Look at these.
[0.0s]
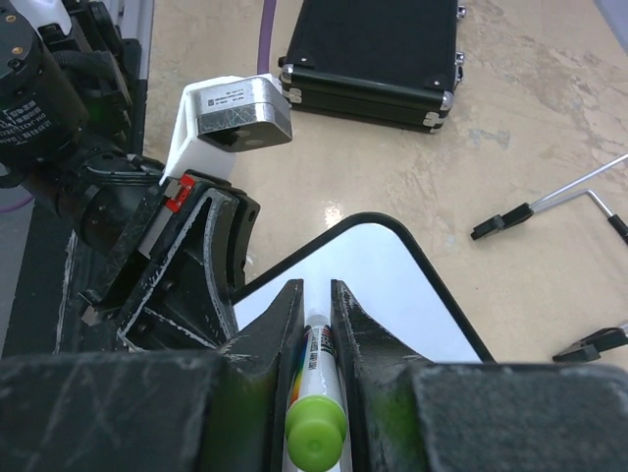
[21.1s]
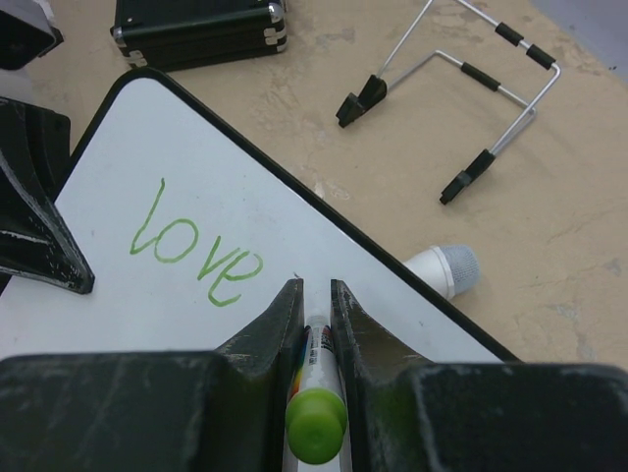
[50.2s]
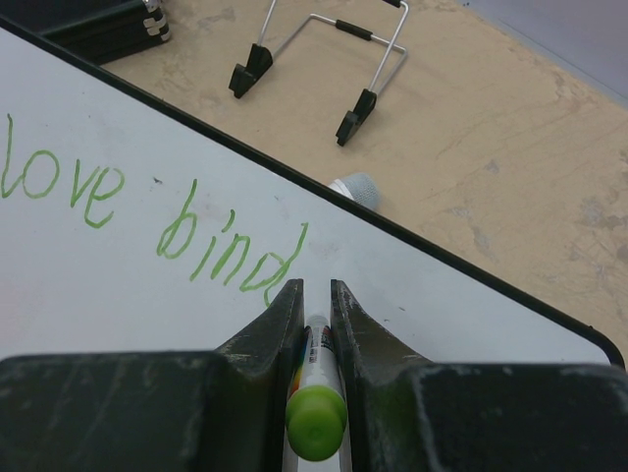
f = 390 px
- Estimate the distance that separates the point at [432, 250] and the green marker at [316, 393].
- roughly 172 mm
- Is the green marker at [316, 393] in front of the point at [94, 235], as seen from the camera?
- Yes.
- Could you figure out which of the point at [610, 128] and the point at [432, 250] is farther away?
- It would be the point at [610, 128].
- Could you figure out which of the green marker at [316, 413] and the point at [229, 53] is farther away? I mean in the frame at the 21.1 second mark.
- The point at [229, 53], it's more distant.
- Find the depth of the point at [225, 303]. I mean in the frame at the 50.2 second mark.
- It's roughly 241 mm from the lens.
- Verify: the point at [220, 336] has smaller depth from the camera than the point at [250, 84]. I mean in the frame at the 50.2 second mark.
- Yes.
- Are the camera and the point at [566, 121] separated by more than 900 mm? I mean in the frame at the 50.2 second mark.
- No.
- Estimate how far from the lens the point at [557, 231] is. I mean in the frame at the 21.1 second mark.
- Depth: 380 mm.
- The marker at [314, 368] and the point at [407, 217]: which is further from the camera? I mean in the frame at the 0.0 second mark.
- The point at [407, 217] is farther.
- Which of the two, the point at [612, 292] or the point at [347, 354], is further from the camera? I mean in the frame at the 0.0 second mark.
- The point at [612, 292] is farther.
